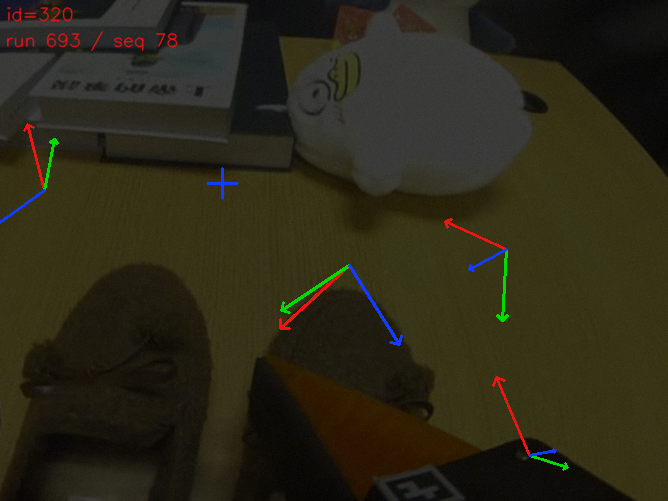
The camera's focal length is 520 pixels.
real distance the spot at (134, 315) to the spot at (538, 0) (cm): 78
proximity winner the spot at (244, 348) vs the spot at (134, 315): spot at (134, 315)
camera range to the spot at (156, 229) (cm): 34
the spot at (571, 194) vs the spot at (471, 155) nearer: spot at (471, 155)
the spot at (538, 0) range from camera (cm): 68
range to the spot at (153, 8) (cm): 42
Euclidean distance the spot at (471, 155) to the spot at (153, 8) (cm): 33
